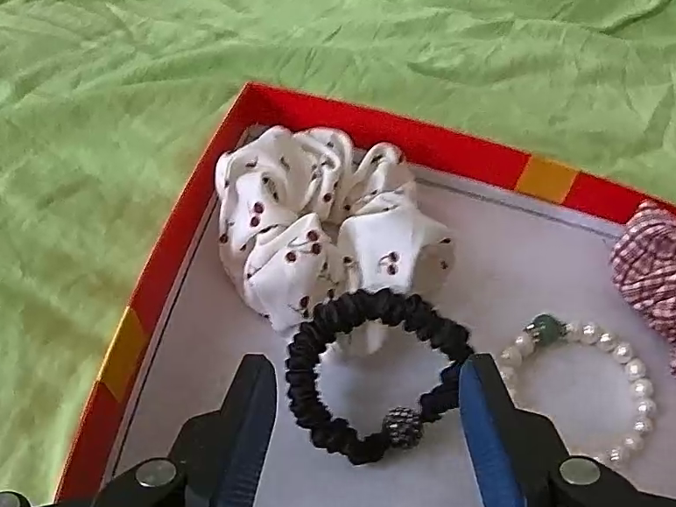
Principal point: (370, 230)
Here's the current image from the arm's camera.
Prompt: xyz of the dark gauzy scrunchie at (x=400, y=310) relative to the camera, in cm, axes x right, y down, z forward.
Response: (0.9, 2.4, 16.1)

